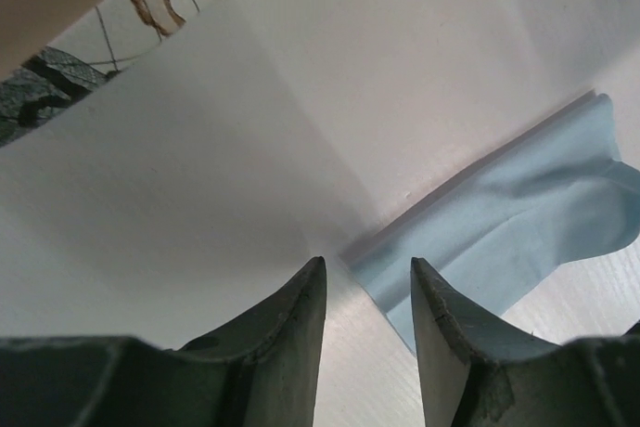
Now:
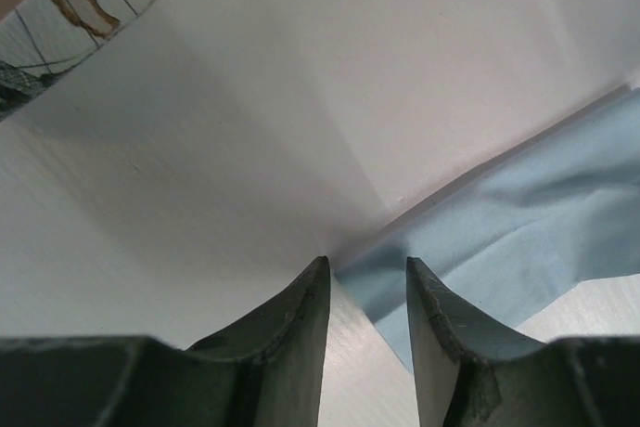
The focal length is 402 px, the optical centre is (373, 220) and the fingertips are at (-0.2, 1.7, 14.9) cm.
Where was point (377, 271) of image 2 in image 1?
[386, 263]
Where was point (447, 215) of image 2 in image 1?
[451, 207]
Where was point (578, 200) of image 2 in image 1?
[560, 191]
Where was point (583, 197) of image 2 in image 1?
[565, 188]
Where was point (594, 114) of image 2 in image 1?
[569, 115]
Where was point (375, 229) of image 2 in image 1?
[384, 224]
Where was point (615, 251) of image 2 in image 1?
[590, 234]
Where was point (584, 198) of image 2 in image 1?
[565, 189]
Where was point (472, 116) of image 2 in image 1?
[469, 117]
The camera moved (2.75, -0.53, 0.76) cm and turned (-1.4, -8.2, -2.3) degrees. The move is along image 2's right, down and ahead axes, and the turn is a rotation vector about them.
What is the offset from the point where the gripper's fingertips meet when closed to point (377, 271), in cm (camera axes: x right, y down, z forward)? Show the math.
Same point in image 1: (386, 263)
Lens distortion: small
Without the rotation = (386, 263) rotated by (1.4, 8.2, 2.3) degrees = (443, 255)
Shift in x = 443 − 377 = 66 px
Pixels from centre = 443 − 373 = 70 px
Depth = (focal length × move right − pixels from centre × move ahead) ÷ shift = (402 × 2.75 − 70 × 0.76) ÷ 66 = (1105.5 − 53.2) ÷ 66 = 1052.3 ÷ 66 = 15.9 cm
Right of the camera = (x − centre x) × depth ÷ focal length = (377 − 373) × 15.9 ÷ 402 = 0.2 cm
Down from the camera = (y − centre y) × depth ÷ focal length = (271 − 220) × 15.9 ÷ 402 = 2.0 cm
Offset = (right, down, depth) − fingertips = (0.2, 2.0, 15.9) − (-0.2, 1.7, 14.9) = (0.4, 0.3, 1.0) cm
Between the fingers? maybe
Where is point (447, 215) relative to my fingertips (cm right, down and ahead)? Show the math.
Same point in image 1: (451, 207)
Lens distortion: small
Without the rotation = (451, 207) rotated by (1.4, 8.2, 2.3) degrees = (514, 201)
Shift in x = 514 − 447 = 67 px
Pixels from centre = 514 − 373 = 141 px
Depth = (focal length × move right − pixels from centre × move ahead) ÷ shift = (402 × 2.75 − 141 × 0.76) ÷ 67 = (1105.5 − 107.16) ÷ 67 = 998.34 ÷ 67 = 14.9 cm
Right of the camera = (x − centre x) × depth ÷ focal length = (447 − 373) × 14.9 ÷ 402 = 2.7 cm
Down from the camera = (y − centre y) × depth ÷ focal length = (215 − 220) × 14.9 ÷ 402 = -0.2 cm
Offset = (right, down, depth) − fingertips = (2.7, -0.2, 14.9) − (-0.2, 1.7, 14.9) = (2.9, -1.9, 0.0) cm
Between the fingers? maybe
